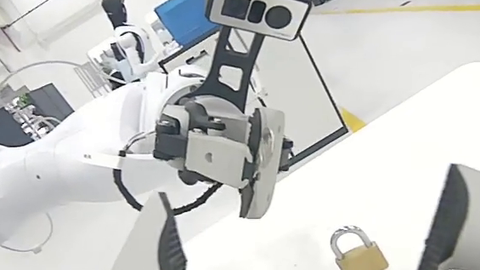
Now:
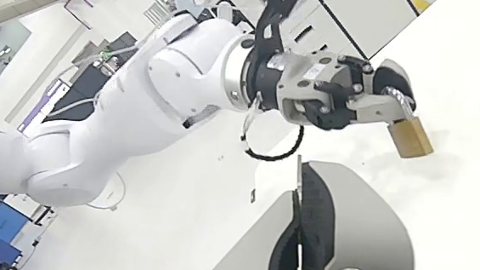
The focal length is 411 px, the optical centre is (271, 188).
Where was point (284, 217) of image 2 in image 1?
moved
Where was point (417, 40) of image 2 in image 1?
[356, 157]
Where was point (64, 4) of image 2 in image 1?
out of view
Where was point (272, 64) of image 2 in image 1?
moved
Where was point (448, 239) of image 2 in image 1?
out of view
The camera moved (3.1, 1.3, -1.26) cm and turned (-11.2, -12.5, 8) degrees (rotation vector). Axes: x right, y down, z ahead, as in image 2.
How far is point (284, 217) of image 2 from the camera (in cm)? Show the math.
Same point in image 1: it moved, so can't triangulate
Estimated depth ≈ 11.4 cm
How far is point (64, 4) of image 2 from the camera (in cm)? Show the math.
Same point in image 1: out of view, so can't triangulate
Estimated depth ≈ 523.9 cm
